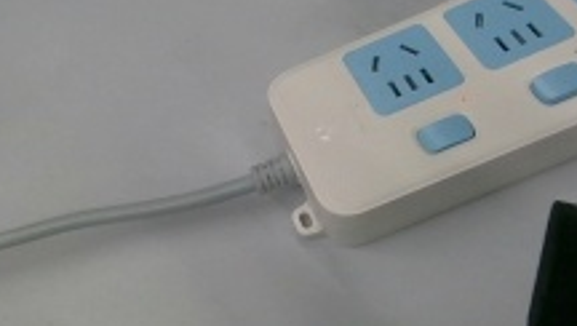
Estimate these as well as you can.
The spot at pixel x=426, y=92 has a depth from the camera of 8.7 in.
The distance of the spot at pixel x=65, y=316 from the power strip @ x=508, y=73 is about 7.6 in.
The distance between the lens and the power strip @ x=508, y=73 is 8.6 in.
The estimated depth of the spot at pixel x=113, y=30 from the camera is 12.2 in.
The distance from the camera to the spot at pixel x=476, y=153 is 8.1 in.
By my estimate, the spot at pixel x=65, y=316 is 9.0 in from the camera.
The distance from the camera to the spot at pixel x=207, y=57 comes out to 11.3 in.
